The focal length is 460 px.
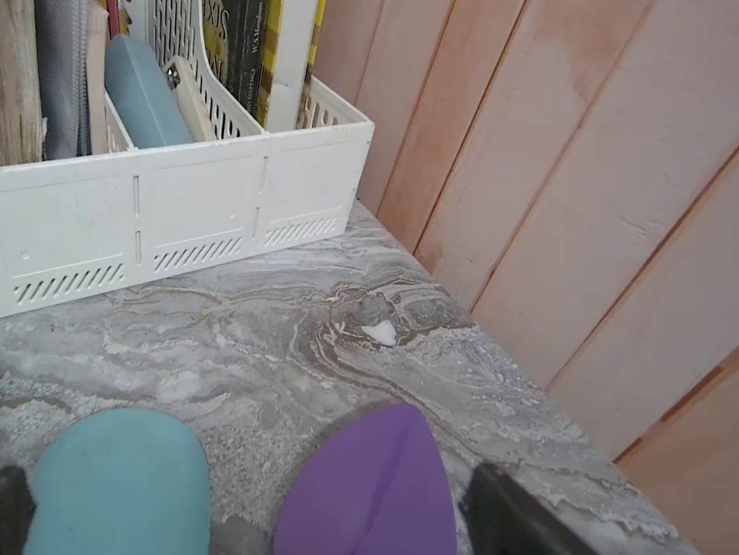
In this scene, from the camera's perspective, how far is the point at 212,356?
10.18 inches

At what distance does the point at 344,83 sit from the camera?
0.428m

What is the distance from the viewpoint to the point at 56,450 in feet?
0.631

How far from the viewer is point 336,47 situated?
0.426 meters

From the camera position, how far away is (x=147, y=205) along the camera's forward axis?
23.7cm

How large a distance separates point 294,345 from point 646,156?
0.215 metres

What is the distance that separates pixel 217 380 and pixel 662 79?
0.899ft

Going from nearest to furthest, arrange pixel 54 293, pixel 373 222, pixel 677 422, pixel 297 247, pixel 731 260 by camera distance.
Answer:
pixel 54 293 < pixel 731 260 < pixel 677 422 < pixel 297 247 < pixel 373 222

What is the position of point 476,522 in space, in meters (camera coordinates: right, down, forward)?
(0.020, 0.046, 0.105)

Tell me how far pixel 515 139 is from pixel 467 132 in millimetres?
36

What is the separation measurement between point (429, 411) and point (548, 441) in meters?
0.064

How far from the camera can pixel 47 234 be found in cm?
20.9

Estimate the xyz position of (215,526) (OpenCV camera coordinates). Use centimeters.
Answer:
(-6.9, 10.2, 20.0)

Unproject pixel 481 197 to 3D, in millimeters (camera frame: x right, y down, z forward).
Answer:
(76, -55, 353)

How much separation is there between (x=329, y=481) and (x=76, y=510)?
4.47 inches

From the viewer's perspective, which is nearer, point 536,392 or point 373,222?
point 536,392

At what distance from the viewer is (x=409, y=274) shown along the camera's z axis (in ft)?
1.182

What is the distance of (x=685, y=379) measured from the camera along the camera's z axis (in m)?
0.294

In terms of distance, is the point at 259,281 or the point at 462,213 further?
the point at 462,213

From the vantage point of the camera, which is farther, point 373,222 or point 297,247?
point 373,222

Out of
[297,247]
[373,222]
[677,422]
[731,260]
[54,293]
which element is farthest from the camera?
[373,222]

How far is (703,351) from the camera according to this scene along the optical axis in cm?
28.5

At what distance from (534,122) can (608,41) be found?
5.4 cm
